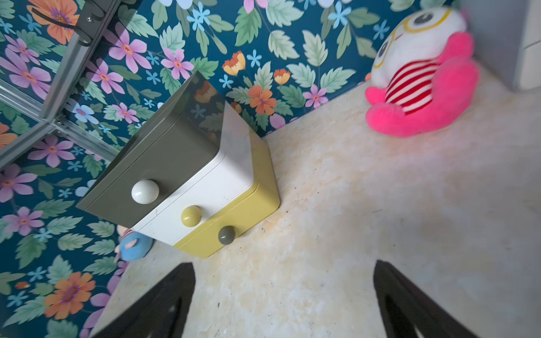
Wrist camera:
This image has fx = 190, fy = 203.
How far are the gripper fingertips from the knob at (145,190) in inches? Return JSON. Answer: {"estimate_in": 8.6}
